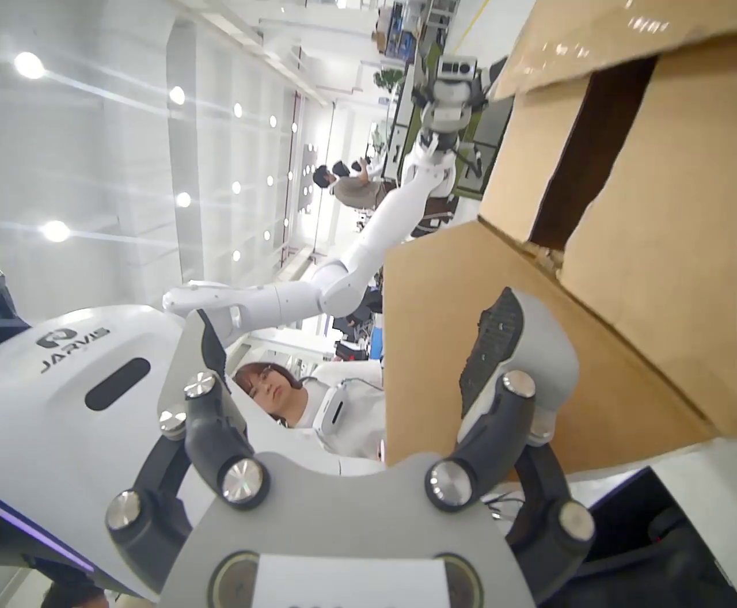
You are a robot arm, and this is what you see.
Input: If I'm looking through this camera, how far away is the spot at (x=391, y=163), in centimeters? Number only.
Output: 185.1
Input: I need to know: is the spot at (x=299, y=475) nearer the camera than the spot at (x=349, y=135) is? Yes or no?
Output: Yes
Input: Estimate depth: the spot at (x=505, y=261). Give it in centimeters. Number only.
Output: 23.2
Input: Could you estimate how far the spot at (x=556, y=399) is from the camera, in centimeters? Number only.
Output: 7.5
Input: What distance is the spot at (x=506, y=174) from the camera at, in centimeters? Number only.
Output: 27.6
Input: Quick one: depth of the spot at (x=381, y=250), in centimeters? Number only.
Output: 60.5
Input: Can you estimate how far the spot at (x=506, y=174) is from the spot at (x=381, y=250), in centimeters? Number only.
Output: 34.5
